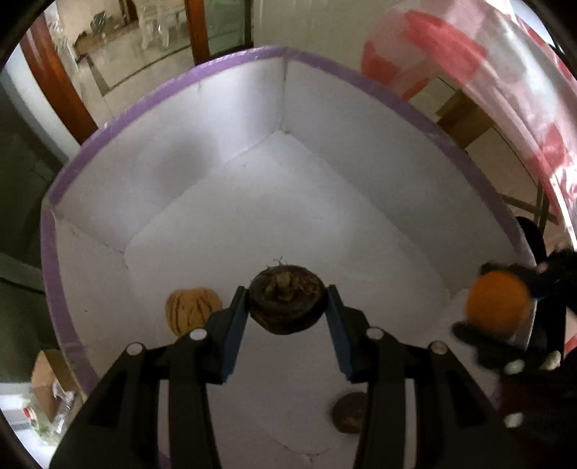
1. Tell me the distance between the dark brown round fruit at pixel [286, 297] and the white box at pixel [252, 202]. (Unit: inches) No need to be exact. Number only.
5
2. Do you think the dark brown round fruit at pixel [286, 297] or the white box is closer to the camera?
dark brown round fruit
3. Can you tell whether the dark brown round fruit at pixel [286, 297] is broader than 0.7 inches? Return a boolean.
true
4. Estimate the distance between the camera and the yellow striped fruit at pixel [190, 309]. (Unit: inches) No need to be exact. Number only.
5
